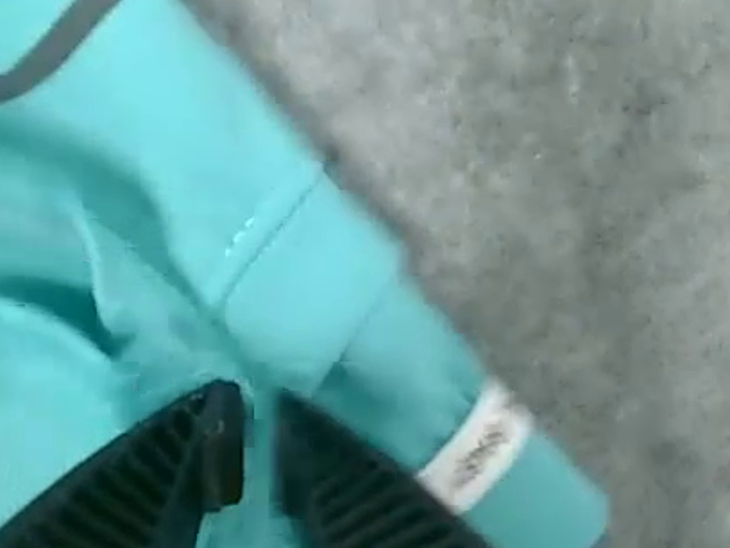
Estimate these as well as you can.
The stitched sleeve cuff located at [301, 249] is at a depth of 5.3 in.
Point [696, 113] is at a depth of 6.5 in.
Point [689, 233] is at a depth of 6.7 in.
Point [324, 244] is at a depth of 5.3 in.
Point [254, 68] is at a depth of 5.4 in.
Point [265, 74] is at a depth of 5.5 in.
